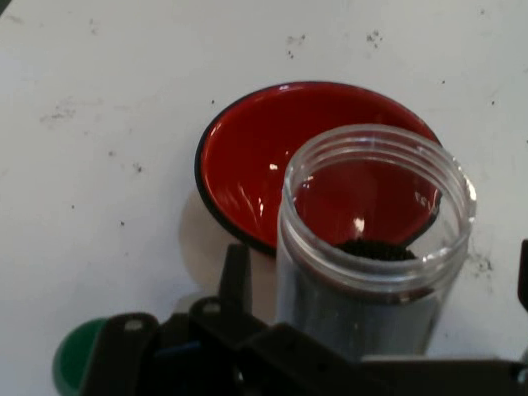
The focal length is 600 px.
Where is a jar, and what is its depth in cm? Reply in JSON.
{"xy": [367, 186], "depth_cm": 24.3}
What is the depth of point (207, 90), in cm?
51.7
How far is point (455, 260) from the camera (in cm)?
19.4
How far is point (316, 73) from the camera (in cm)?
53.4
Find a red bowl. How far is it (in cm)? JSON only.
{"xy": [247, 146], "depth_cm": 42.2}
